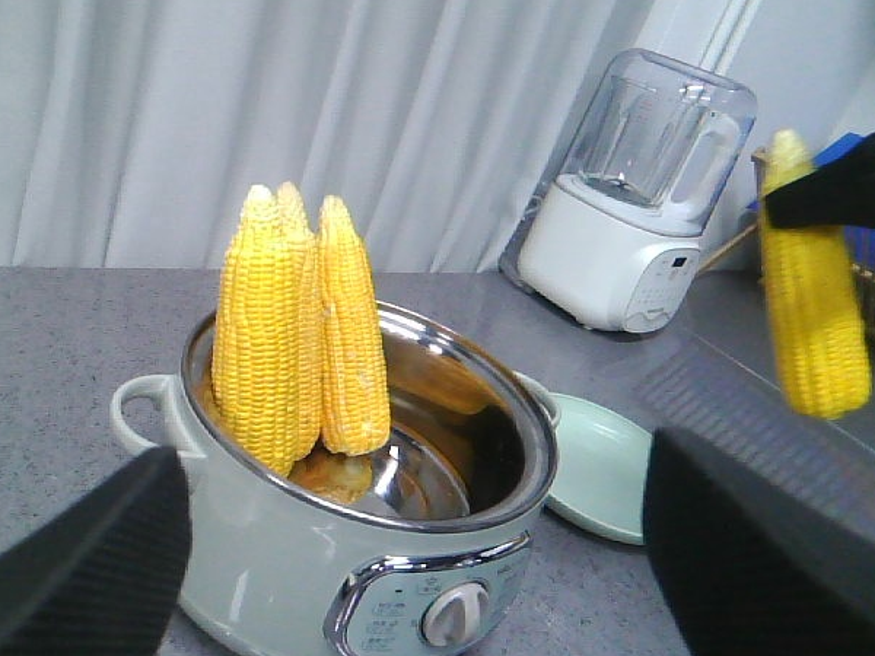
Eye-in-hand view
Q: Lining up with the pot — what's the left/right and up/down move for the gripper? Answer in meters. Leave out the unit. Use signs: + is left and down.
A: (0.015, 0.188)
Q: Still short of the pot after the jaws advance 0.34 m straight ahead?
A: no
